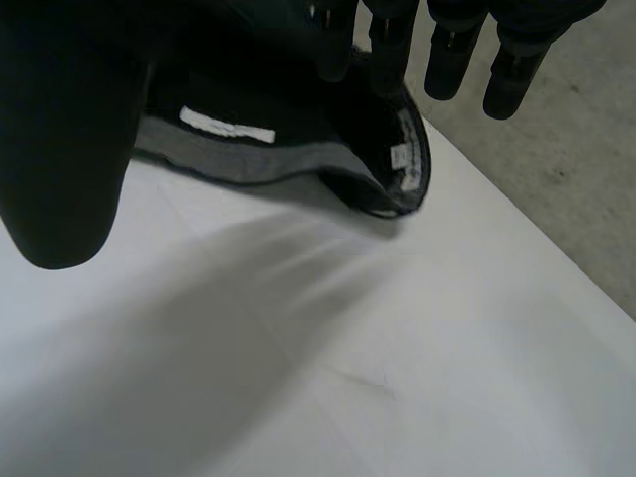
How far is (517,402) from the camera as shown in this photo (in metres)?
0.308

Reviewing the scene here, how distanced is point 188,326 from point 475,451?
0.198 metres

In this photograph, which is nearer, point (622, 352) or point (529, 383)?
point (529, 383)

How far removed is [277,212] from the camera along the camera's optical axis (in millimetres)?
308

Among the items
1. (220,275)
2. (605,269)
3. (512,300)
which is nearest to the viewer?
(220,275)

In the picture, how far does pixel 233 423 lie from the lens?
0.195 meters

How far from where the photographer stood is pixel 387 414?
24.1cm

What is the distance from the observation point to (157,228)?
0.246 m

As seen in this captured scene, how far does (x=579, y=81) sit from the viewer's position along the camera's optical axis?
0.535m

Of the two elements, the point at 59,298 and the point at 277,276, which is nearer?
the point at 59,298

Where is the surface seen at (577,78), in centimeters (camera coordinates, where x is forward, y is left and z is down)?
(53.6, -35.2, -21.7)

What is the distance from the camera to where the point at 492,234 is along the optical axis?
480mm

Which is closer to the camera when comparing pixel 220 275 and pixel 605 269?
pixel 220 275

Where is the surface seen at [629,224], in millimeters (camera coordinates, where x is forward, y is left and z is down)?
(545, -428, -20)

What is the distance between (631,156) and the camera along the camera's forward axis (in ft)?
1.720

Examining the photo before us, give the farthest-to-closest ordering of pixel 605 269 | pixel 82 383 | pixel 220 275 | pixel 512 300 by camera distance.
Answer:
pixel 605 269 > pixel 512 300 > pixel 220 275 > pixel 82 383

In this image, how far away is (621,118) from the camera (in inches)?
20.50

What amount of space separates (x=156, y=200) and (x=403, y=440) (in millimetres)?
214

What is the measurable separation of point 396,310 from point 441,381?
5.8 cm

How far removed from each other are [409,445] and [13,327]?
0.216 m

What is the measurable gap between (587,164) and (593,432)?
0.375m

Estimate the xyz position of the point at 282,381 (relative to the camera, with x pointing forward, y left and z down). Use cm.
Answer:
(22.1, 2.0, 7.9)

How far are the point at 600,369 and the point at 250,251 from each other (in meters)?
0.382
